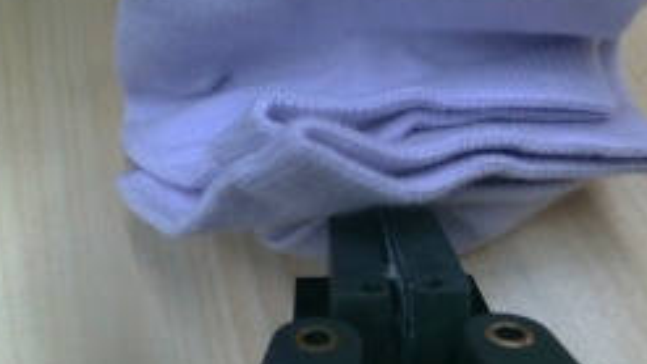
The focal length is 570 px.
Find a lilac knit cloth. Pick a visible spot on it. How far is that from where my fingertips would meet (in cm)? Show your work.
Where the fingertips would meet: at (371, 244), depth ≈ 11.2 cm
Lilac knit cloth: at (370, 64), depth ≈ 9.2 cm
Ahead = object depth - fingertip depth = 9.2 - 11.2 = -2.0 cm
Right of the fingertips ≈ -0.2 cm
Down from the fingertips ≈ -3.0 cm
Straight-line distance = √(ahead² + right² + down²) = √((-2.0)² + (-0.2)² + (-3.0)²) = 3.6 cm
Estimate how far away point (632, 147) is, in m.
0.086
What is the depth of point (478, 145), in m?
0.087
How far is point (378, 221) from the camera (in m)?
0.086
